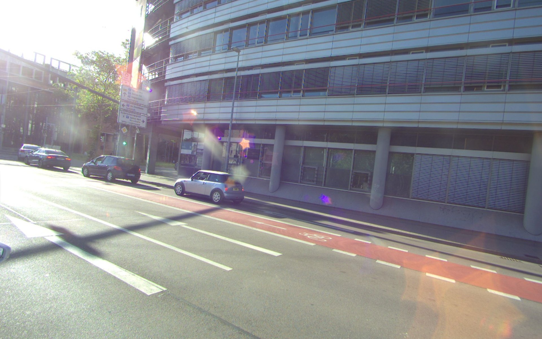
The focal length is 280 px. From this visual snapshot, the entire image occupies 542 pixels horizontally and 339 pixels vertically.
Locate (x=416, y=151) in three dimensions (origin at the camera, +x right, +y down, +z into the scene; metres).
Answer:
(7.02, -1.18, 13.56)

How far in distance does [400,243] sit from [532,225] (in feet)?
21.2

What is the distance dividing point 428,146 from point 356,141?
3.49m

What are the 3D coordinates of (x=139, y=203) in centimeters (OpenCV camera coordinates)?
(-468, 90, 983)

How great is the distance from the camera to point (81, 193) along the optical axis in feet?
33.8

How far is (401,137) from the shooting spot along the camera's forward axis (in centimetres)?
1413

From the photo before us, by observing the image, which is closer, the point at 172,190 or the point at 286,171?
the point at 172,190

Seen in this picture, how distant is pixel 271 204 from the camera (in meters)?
14.3

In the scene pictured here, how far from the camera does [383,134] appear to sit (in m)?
13.8

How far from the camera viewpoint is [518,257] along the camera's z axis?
8.89 meters

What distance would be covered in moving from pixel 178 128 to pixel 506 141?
22.3 meters

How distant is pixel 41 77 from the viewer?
5987 cm

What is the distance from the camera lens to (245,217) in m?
9.91

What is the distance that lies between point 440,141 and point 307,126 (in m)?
6.67

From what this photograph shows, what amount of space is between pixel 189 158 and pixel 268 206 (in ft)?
41.2

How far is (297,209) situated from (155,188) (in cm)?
858

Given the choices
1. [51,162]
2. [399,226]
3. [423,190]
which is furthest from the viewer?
[51,162]

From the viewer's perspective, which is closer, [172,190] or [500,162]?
[500,162]

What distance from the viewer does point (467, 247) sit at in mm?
9606

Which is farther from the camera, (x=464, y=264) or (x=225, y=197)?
(x=225, y=197)

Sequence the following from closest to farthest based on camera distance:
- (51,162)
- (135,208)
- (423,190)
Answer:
(135,208) < (423,190) < (51,162)

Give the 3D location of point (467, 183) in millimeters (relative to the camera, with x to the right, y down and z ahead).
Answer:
(8858, 278, 12643)

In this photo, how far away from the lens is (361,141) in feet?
49.4
